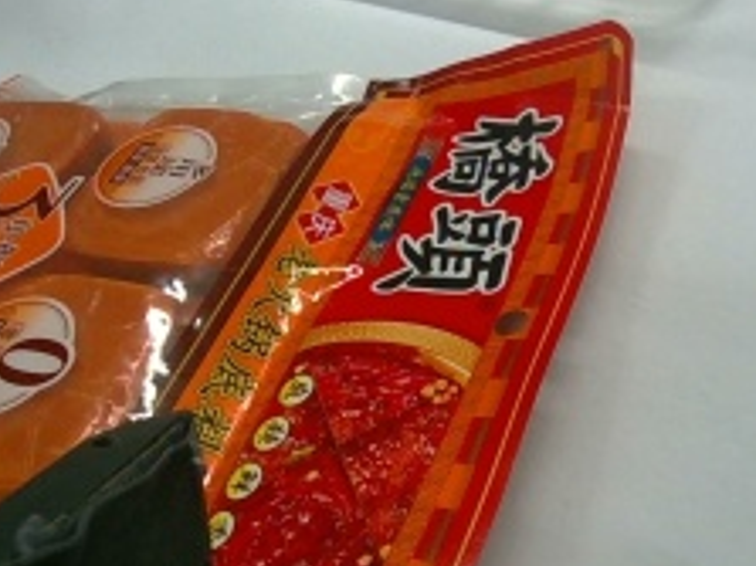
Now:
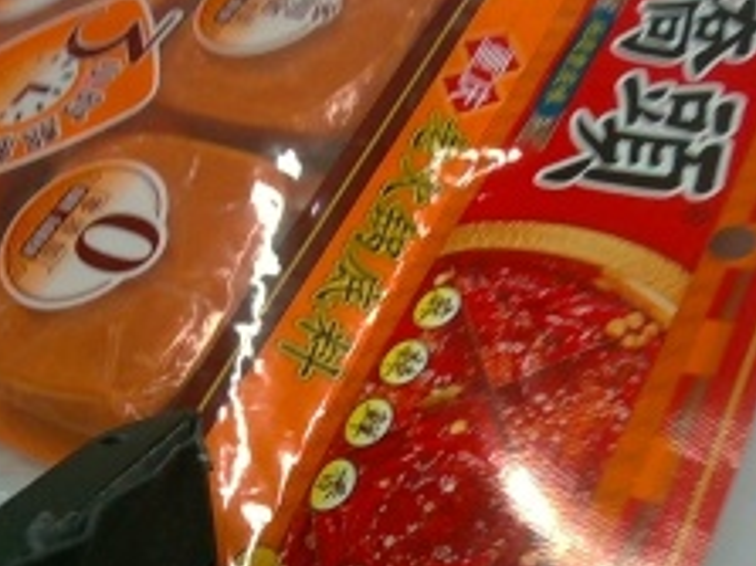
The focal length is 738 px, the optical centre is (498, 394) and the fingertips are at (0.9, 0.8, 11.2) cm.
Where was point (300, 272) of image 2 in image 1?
[186, 373]
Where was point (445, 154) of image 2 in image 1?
[301, 274]
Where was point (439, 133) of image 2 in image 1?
[296, 259]
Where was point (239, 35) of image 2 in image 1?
[131, 192]
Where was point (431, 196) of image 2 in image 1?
[291, 307]
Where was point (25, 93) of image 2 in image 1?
out of view
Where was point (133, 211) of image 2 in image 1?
[46, 336]
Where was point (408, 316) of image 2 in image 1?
[274, 399]
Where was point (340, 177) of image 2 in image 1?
[217, 298]
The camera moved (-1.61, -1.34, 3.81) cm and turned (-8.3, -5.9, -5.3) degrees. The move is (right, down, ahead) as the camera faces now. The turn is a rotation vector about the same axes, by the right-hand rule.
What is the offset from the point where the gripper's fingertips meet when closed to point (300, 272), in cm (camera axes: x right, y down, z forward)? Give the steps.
Same point in image 1: (186, 373)
Lens distortion: small
Corrected for the turn = (186, 373) rotated by (8.3, 5.9, 5.3) degrees = (276, 243)
Parallax in y = 243 - 272 = -29 px
Pixels from centre = 243 - 394 = -151 px
Depth = (focal length * move down - pixels from centre * move ahead) / parallax = (738 * (-1.34) - (-151) * 3.81) / (-29) = (-988.92 - (-575.31)) / (-29) = -413.61 / (-29) = 14.3 cm
Right of the camera = (x - centre x) * depth / focal length = (300 - 498) * 14.3 / 738 = -3.8 cm
Down from the camera = (y - centre y) * depth / focal length = (272 - 394) * 14.3 / 738 = -2.4 cm
Offset = (right, down, depth) - fingertips = (-3.8, -2.4, 14.3) - (0.9, 0.8, 11.2) = (-4.7, -3.2, 3.1) cm
Between the fingers? no
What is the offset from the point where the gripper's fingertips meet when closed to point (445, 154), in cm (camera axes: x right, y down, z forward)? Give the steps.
Same point in image 1: (301, 274)
Lens distortion: small
Corrected for the turn = (301, 274) rotated by (8.3, 5.9, 5.3) degrees = (392, 150)
Parallax in x = 392 - 445 = -53 px
Pixels from centre = 392 - 498 = -106 px
Depth = (focal length * move right - pixels from centre * move ahead) / parallax = (738 * (-1.61) - (-106) * 3.81) / (-53) = (-1188.18 - (-403.86)) / (-53) = -784.32 / (-53) = 14.8 cm
Right of the camera = (x - centre x) * depth / focal length = (445 - 498) * 14.8 / 738 = -1.1 cm
Down from the camera = (y - centre y) * depth / focal length = (154 - 394) * 14.8 / 738 = -4.8 cm
Offset = (right, down, depth) - fingertips = (-1.1, -4.8, 14.8) - (0.9, 0.8, 11.2) = (-2.0, -5.6, 3.6) cm
Between the fingers? no
